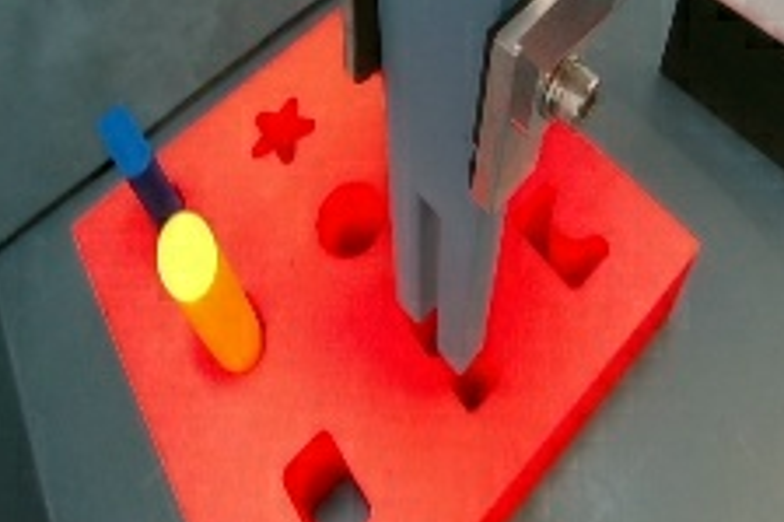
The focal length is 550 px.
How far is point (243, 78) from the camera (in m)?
0.407
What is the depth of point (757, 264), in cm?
29.5
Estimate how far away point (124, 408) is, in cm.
30.2
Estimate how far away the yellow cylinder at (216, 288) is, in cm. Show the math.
Physical span ≈ 2.3 cm
Edges: (184, 307), (236, 277)
Apparent span = √((236 − 184)² + (307 − 277)²) = 60 px
Distance from the camera = focal length × physical span ÷ apparent span = 550 × 2.3 ÷ 60 = 21.1 cm
